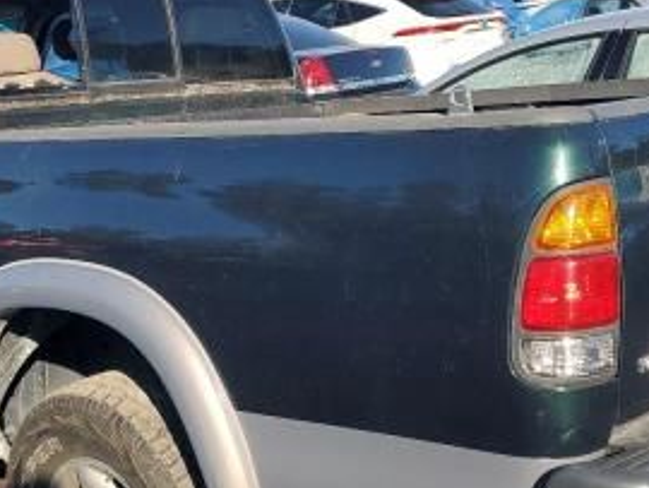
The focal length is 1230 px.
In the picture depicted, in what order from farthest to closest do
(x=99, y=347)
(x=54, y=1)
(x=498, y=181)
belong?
(x=54, y=1), (x=99, y=347), (x=498, y=181)

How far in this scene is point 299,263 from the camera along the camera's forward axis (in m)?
2.61

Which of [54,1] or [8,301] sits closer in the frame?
[8,301]

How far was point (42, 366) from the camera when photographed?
143 inches

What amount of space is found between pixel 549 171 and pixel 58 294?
1328mm

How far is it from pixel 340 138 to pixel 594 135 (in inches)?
20.4

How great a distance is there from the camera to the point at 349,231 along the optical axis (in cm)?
254

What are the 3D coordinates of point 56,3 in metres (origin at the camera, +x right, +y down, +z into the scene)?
(-0.96, -0.86, 4.35)

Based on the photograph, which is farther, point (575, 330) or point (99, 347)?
point (99, 347)

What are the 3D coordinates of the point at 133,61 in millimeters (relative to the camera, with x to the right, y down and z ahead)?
(-697, -665, 4446)

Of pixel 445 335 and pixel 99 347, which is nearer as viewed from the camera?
pixel 445 335

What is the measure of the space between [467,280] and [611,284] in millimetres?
285

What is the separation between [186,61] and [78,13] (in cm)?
46

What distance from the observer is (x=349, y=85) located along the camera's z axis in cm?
990

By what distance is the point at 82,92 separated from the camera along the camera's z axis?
425cm

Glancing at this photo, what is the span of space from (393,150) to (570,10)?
15.0 m

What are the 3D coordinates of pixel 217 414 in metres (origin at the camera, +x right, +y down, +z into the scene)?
(-0.25, 0.39, 2.81)

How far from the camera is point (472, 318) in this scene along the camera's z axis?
241 cm

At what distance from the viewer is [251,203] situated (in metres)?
2.69

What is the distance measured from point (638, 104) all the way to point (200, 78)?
232 centimetres

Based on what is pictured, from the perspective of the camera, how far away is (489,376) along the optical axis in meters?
2.41

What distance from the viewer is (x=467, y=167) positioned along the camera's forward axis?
2.40 metres

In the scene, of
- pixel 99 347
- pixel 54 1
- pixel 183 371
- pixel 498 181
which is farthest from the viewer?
pixel 54 1
